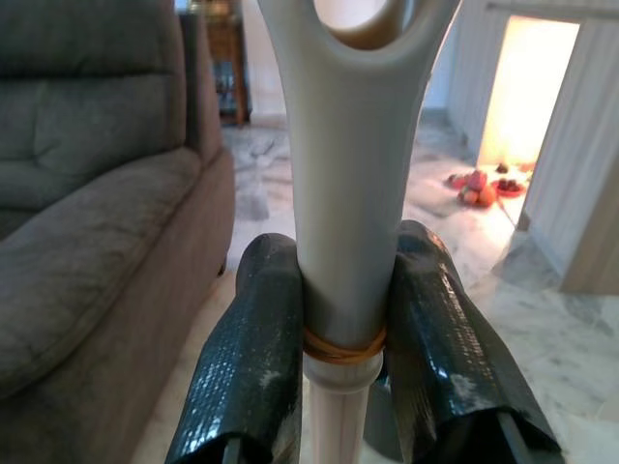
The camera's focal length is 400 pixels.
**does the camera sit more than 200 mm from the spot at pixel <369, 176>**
no

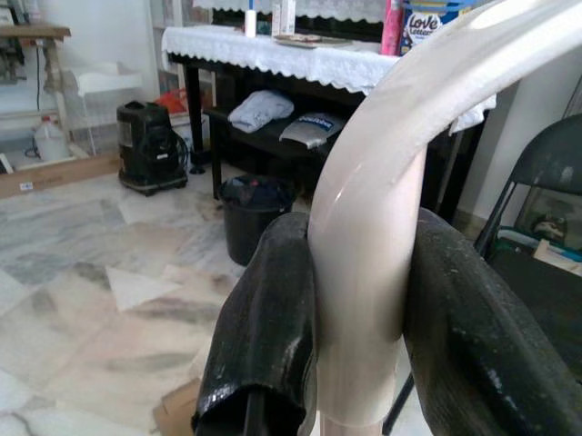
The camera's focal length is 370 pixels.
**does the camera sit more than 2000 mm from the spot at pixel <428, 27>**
no

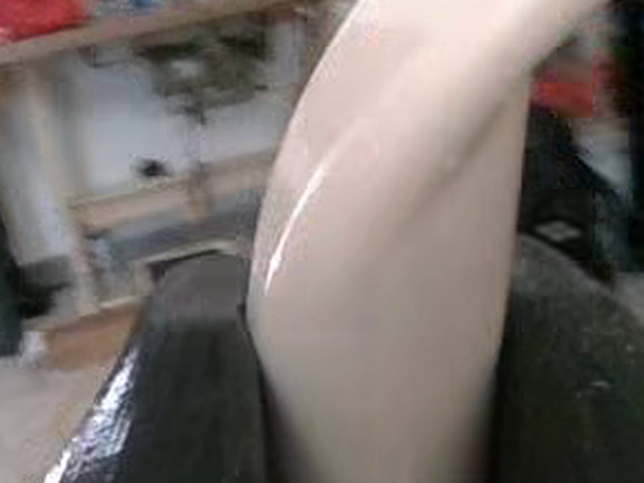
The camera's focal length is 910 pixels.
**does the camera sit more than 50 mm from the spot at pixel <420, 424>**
yes

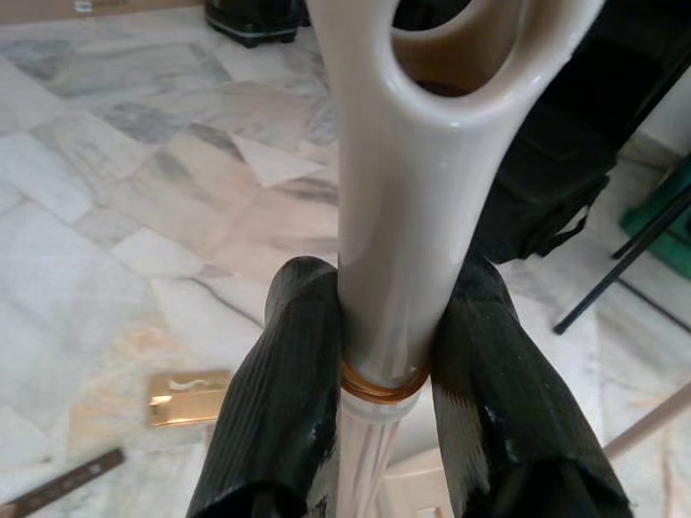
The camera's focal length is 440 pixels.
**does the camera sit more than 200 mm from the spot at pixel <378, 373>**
no

